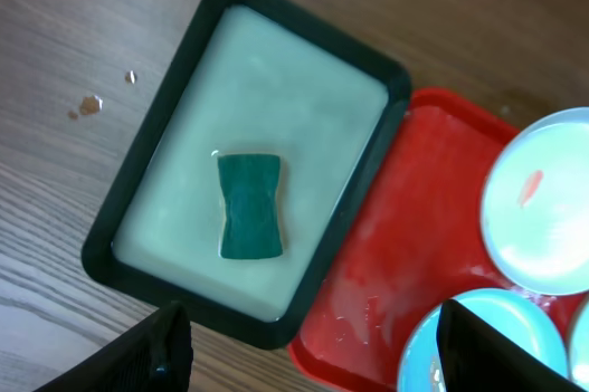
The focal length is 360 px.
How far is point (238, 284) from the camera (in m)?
0.334
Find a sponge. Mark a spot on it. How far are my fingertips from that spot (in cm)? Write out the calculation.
Where the fingertips would meet: pixel (311, 320), depth ≈ 9.5 cm
Sponge: pixel (248, 169), depth ≈ 30.1 cm
Forward = object depth - fingertip depth = 30.1 - 9.5 = 20.6 cm
Right of the fingertips ≈ -5.4 cm
Down from the fingertips ≈ -5.2 cm
Distance = √(forward² + right² + down²) = √(20.6² + (-5.4)² + (-5.2)²) = 21.9 cm
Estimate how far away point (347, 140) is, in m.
0.340
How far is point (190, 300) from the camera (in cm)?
32.1
